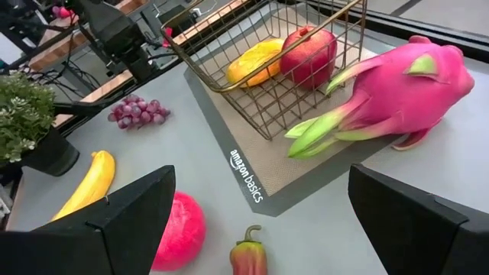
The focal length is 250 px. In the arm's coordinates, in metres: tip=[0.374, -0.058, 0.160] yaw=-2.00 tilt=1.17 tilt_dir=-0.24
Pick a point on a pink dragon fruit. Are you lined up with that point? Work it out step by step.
Pink dragon fruit: pixel (390, 96)
Spot straight below the gripper: below the picture
Gap right in the picture ~ 0.093 m
Gap up in the picture ~ 0.119 m
Picture right, in the arm's axes = (cos(yaw), sin(yaw)) = (cos(-2.00), sin(-2.00)) = (-0.416, -0.909)
Picture up, in the arm's axes = (-sin(yaw), cos(yaw)) = (0.909, -0.416)
Move = gap right * picture right + gap up * picture up = 0.093 * (-0.416, -0.909) + 0.119 * (0.909, -0.416) = (0.069, -0.134) m
Goal = tip + move = (0.374, -0.058) + (0.069, -0.134) = (0.443, -0.192) m
Length of the move = sqrt(0.069**2 + (-0.134)**2) = 0.151 m
Lined up (within 0.02 m)? 0.151 >= 0.02, so no
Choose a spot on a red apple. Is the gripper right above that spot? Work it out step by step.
Red apple: pixel (310, 53)
Spot straight below the gripper: below the picture
Gap right in the picture ~ 0.042 m
Gap up in the picture ~ 0.226 m
Picture right, in the arm's axes = (cos(yaw), sin(yaw)) = (cos(-2.00), sin(-2.00)) = (-0.416, -0.909)
Picture up, in the arm's axes = (-sin(yaw), cos(yaw)) = (0.909, -0.416)
Move = gap right * picture right + gap up * picture up = 0.042 * (-0.416, -0.909) + 0.226 * (0.909, -0.416) = (0.188, -0.132) m
Goal = tip + move = (0.374, -0.058) + (0.188, -0.132) = (0.562, -0.190) m
Length of the move = sqrt(0.188**2 + (-0.132)**2) = 0.230 m
Lined up (within 0.02 m)? 0.230 >= 0.02, so no
